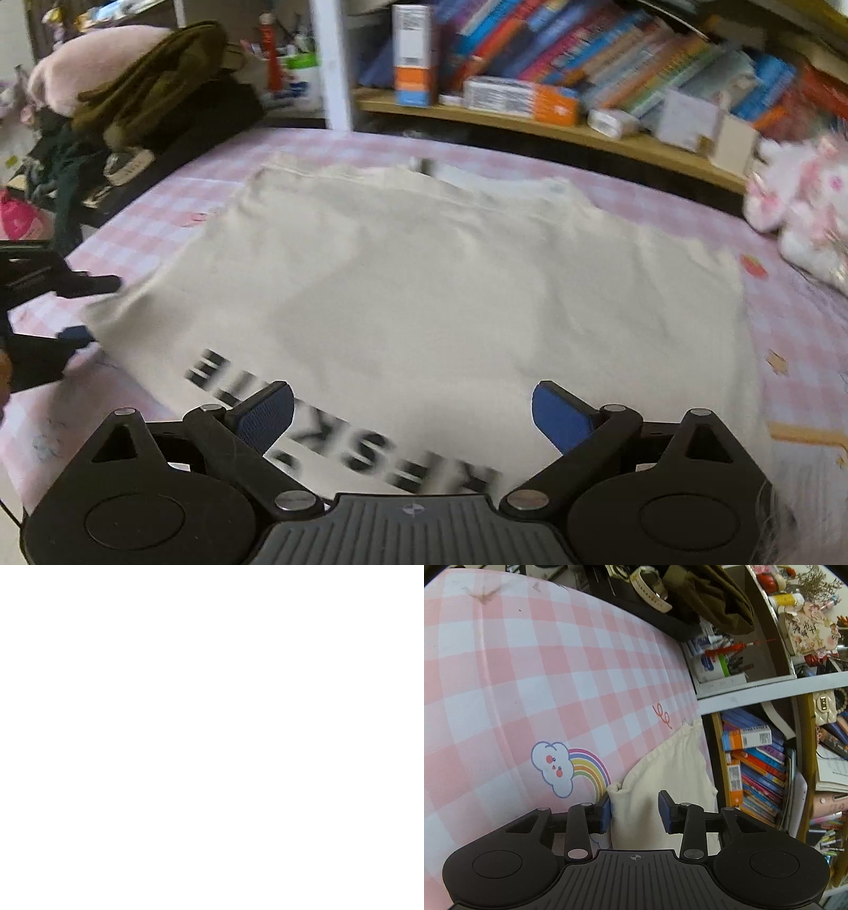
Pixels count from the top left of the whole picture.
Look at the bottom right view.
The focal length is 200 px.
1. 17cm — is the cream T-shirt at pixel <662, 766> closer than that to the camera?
No
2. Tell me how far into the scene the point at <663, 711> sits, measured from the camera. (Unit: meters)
Looks like 0.292m.
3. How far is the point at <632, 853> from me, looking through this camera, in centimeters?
About 6.1cm.
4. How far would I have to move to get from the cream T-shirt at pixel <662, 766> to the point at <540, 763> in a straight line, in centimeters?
I get 14.7cm.
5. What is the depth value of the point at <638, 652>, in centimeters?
Estimated at 25.3cm.
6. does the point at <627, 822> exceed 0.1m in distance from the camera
Yes
